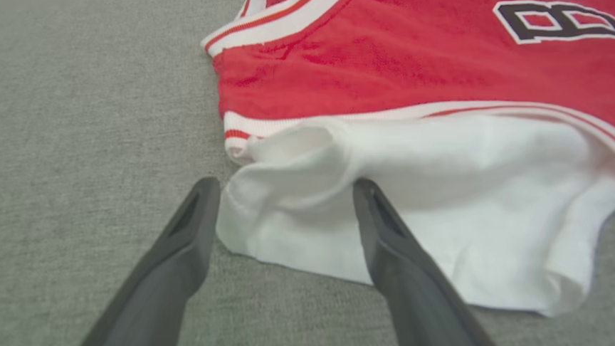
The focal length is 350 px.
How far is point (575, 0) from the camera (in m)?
0.178
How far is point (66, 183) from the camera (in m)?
0.137
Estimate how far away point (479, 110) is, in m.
0.120
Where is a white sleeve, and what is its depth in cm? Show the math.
Location: (482, 203)
Edges: (246, 164), (600, 228)
Apparent size = sqrt((600 - 246)^2 + (228 - 164)^2) = 360 px
True size ≈ 11.4 cm
Depth = focal length * true size / apparent size = 350 * 11.4 / 360 = 11.1 cm
